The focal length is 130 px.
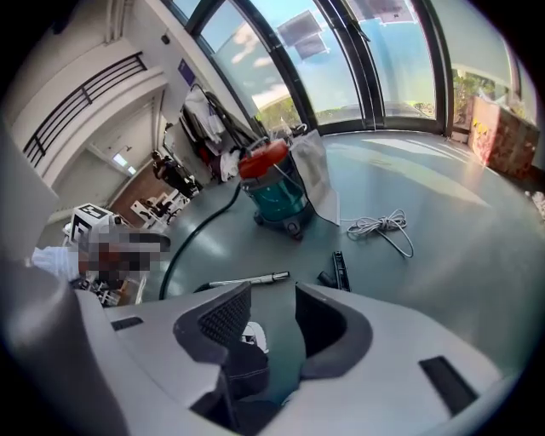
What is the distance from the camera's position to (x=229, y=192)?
152.9cm

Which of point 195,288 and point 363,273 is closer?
point 363,273

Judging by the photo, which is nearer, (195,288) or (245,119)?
(195,288)

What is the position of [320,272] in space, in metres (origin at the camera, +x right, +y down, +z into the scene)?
(0.201, 0.217, 0.497)

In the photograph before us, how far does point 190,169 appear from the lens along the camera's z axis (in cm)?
270.0

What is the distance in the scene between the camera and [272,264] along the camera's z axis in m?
0.624

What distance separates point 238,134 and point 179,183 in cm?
208.9

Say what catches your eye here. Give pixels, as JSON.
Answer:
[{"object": "wand", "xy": [246, 278]}]

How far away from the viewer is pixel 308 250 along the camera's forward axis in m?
0.587

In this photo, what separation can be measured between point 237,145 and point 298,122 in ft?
3.214

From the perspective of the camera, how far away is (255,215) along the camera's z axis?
0.803 metres

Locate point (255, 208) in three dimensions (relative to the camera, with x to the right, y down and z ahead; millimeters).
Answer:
(-134, -96, 1028)

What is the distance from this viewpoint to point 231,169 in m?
1.842

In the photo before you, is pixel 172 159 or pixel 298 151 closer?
pixel 298 151

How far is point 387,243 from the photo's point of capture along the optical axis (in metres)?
0.429

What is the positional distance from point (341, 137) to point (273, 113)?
1.074m

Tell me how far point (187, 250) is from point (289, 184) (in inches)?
45.32

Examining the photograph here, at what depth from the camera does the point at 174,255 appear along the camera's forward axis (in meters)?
1.105
